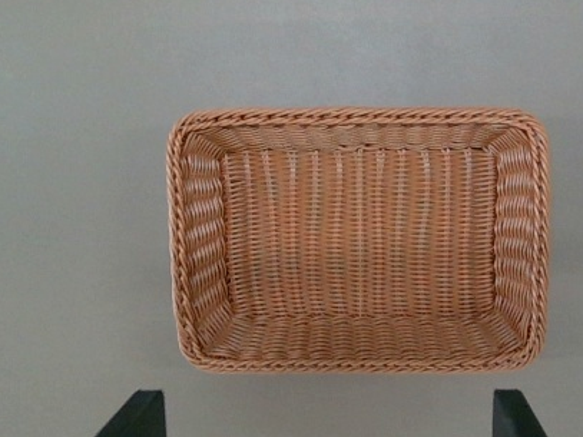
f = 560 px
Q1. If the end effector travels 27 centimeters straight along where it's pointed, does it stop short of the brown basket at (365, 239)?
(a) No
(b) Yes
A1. (b)

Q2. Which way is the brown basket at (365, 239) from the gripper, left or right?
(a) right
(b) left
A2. (a)

